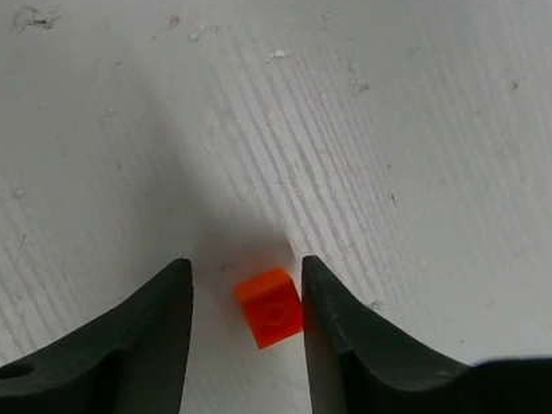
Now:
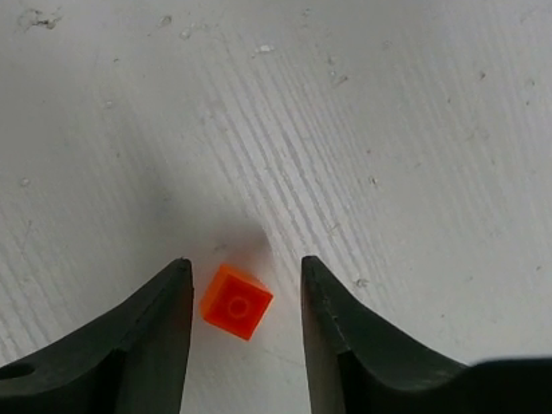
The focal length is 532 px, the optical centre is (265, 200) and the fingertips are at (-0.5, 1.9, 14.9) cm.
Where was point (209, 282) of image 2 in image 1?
[214, 300]
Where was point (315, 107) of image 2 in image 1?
[333, 118]
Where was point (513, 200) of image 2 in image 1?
[542, 220]
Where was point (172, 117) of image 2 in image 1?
[178, 126]
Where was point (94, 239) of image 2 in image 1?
[92, 254]
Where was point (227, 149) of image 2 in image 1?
[236, 161]
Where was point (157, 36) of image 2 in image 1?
[163, 39]
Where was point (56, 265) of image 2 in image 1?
[52, 282]
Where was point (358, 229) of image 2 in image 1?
[374, 249]
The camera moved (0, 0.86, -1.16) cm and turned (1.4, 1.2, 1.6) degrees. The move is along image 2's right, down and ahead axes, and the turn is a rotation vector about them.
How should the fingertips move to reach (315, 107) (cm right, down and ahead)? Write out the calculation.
Match in image 1: (333, 118)
Lens distortion: small
Corrected for the turn = (333, 118) rotated by (-1.4, -1.2, -1.6) degrees = (319, 130)
Disparity in y = 130 - 107 = 23 px
Pixels from centre = 130 - 200 = -70 px
Depth = (focal length × move down - pixels from centre × move ahead) / disparity = (532 × 0.86 - (-70) × (-1.16)) / 23 = (457.52 - 81.2) / 23 = 376.32 / 23 = 16.4 cm
Right of the camera = (x - centre x) × depth / focal length = (315 - 265) × 16.4 / 532 = 1.5 cm
Down from the camera = (y - centre y) × depth / focal length = (107 - 200) × 16.4 / 532 = -2.9 cm
From the fingertips = (right, down, depth) - fingertips = (1.5, -2.9, 16.4) - (-0.5, 1.9, 14.9) = (2.0, -4.8, 1.5) cm
If I closed now, would that point be between the fingertips? no
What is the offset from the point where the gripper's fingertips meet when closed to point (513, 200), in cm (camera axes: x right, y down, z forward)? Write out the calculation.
Match in image 1: (542, 220)
Lens distortion: small
Corrected for the turn = (542, 220) rotated by (-1.4, -1.2, -1.6) degrees = (529, 225)
Disparity in y = 225 - 200 = 25 px
Pixels from centre = 225 - 200 = 25 px
Depth = (focal length × move down - pixels from centre × move ahead) / disparity = (532 × 0.86 - 25 × (-1.16)) / 25 = (457.52 - (-29)) / 25 = 486.52 / 25 = 19.5 cm
Right of the camera = (x - centre x) × depth / focal length = (513 - 265) × 19.5 / 532 = 9.1 cm
Down from the camera = (y - centre y) × depth / focal length = (200 - 200) × 19.5 / 532 = 0.0 cm
From the fingertips = (right, down, depth) - fingertips = (9.1, 0.0, 19.5) - (-0.5, 1.9, 14.9) = (9.6, -1.9, 4.6) cm
If I closed now, would that point be between the fingertips? no
